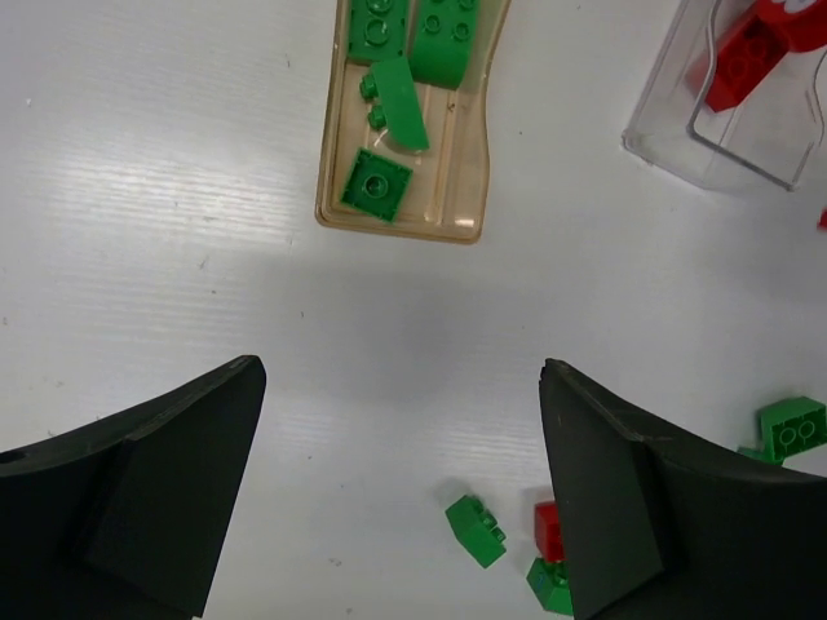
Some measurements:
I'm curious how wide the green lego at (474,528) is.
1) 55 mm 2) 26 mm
2

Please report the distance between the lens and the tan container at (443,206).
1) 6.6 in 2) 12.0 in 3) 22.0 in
2

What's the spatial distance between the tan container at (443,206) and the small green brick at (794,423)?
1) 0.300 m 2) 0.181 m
1

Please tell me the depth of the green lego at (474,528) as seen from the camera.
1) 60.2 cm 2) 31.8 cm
2

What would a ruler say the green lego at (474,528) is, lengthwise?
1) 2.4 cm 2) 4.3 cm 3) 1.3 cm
2

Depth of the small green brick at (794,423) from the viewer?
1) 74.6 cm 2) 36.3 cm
2

